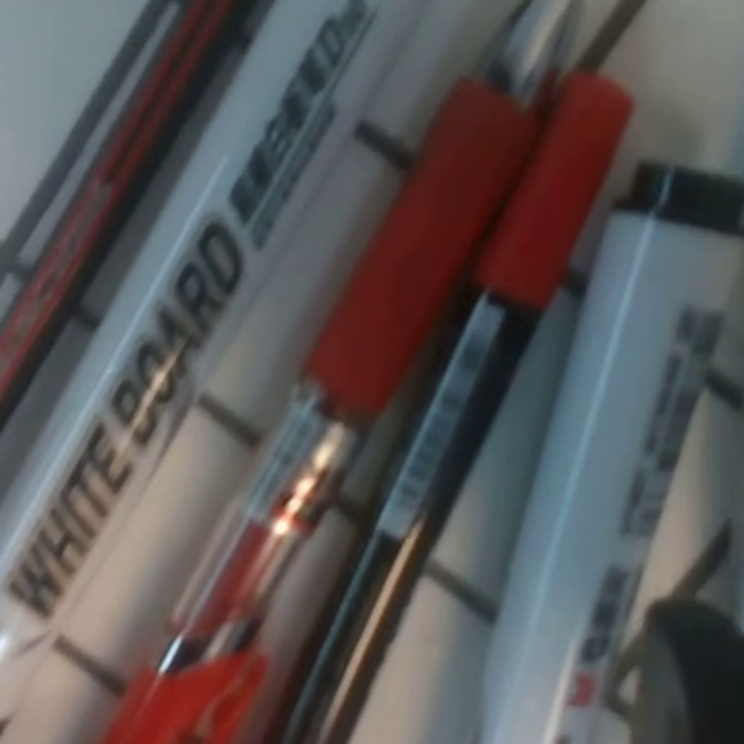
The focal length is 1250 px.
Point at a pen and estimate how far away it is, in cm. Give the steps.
Location: (672, 241)
Edge pixels: (519, 541), (639, 574)
Apparent size = √((639 − 519)² + (574 − 541)²) = 124 px
Actual size ≈ 1.4 cm
Depth = focal length × actual size ÷ apparent size = 1250 × 1.4 ÷ 124 = 14.1 cm
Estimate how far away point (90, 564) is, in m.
0.161
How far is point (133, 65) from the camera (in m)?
0.161
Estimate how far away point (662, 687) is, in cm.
11.6
